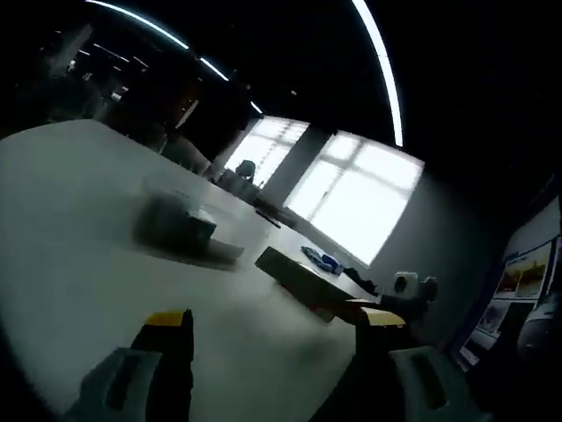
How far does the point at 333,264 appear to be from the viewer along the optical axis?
3.412 feet

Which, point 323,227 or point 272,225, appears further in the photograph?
point 323,227

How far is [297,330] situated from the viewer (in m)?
0.231

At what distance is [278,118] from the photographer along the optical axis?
4.351 metres

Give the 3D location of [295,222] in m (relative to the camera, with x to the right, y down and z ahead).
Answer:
(0.241, 0.183, 3.099)

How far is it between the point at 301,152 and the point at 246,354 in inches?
143.53

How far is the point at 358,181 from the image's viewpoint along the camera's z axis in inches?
108.16

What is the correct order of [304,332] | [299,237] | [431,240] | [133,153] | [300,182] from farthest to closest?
[300,182]
[431,240]
[299,237]
[133,153]
[304,332]

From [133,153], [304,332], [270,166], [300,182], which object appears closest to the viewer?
[304,332]

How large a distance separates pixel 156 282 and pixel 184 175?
2.358 ft

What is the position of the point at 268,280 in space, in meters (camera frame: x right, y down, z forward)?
(-0.023, 0.135, 0.348)

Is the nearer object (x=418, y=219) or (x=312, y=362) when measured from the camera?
(x=312, y=362)

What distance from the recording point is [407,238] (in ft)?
6.641

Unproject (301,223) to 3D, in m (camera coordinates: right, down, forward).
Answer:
(0.337, 0.208, 3.027)

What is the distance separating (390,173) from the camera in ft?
8.142

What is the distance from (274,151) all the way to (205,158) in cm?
295.3

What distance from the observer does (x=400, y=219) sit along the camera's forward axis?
2.169 m

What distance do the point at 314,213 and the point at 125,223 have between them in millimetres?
2882

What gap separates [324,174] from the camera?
3.147 metres

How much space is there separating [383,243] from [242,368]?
251.8 centimetres

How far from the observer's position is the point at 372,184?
2599 millimetres

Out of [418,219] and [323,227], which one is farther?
[323,227]

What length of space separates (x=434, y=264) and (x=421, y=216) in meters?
0.666
